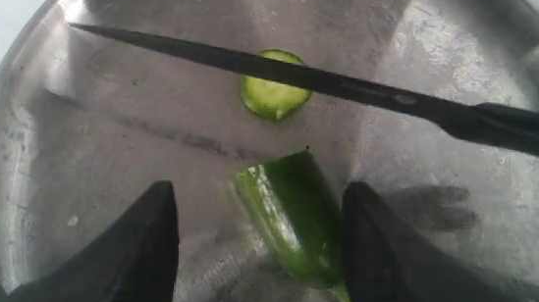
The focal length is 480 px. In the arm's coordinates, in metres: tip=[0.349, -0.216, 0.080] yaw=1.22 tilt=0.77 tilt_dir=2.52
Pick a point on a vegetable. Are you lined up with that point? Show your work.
Vegetable: pixel (296, 213)
Spot straight below the gripper: (219, 235)
Gap right in the picture ≈ 0.019 m
Gap up in the picture ≈ 0.005 m
Picture right, in the arm's axes = (cos(yaw), sin(yaw)) = (cos(1.22), sin(1.22)) = (0.344, 0.939)
Picture up, in the arm's axes = (-sin(yaw), cos(yaw)) = (-0.939, 0.344)
Move = gap right · picture right + gap up · picture up = 0.019 · (0.344, 0.939) + 0.005 · (-0.939, 0.344) = (0.002, 0.020) m
Target = tip + move = (0.349, -0.216) + (0.002, 0.020) = (0.351, -0.196) m
Distance to move = √(0.002² + 0.020²) = 0.02010 m
Lined up (within 0.02 m)? 0.02010 ≥ 0.02, so no
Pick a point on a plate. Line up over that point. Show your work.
Plate: pixel (40, 129)
Spot straight below the gripper: (219, 235)
Gap right in the picture ≈ -0.064 m
Gap up in the picture ≈ 0.034 m
Picture right, in the arm's axes = (cos(yaw), sin(yaw)) = (cos(1.22), sin(1.22)) = (0.344, 0.939)
Picture up, in the arm's axes = (-sin(yaw), cos(yaw)) = (-0.939, 0.344)
Move = gap right · picture right + gap up · picture up = -0.064 · (0.344, 0.939) + 0.034 · (-0.939, 0.344) = (-0.054, -0.048) m
Target = tip + move = (0.349, -0.216) + (-0.054, -0.048) = (0.295, -0.264) m
Distance to move = √((-0.054)² + (-0.048)²) = 0.072 m
Already lined up (within 0.02 m)? 0.072 ≥ 0.02, so no
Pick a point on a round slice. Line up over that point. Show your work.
Round slice: pixel (274, 86)
Spot straight below the gripper: (219, 235)
Gap right in the picture ≈ 0.018 m
Gap up in the picture ≈ 0.053 m
Picture right, in the arm's axes = (cos(yaw), sin(yaw)) = (cos(1.22), sin(1.22)) = (0.344, 0.939)
Picture up, in the arm's axes = (-sin(yaw), cos(yaw)) = (-0.939, 0.344)
Move = gap right · picture right + gap up · picture up = 0.018 · (0.344, 0.939) + 0.053 · (-0.939, 0.344) = (-0.044, 0.035) m
Target = tip + move = (0.349, -0.216) + (-0.044, 0.035) = (0.305, -0.181) m
Distance to move = √((-0.044)² + 0.035²) = 0.056 m
Already lined up (within 0.02 m)? 0.056 ≥ 0.02, so no
